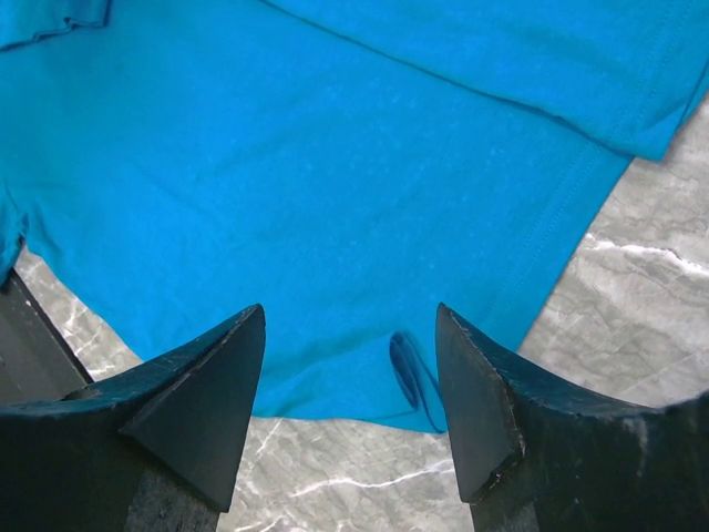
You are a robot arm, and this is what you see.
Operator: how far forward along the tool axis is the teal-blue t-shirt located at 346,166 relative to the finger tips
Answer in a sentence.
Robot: The along-axis distance from the fingertips to the teal-blue t-shirt located at 346,166 works out to 121 mm.
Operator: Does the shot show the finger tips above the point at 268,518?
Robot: Yep.
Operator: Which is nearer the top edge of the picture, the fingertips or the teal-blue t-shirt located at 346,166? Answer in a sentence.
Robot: The teal-blue t-shirt located at 346,166 is closer to the top edge than the fingertips.
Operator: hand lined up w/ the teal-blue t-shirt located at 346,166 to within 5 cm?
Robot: Yep.
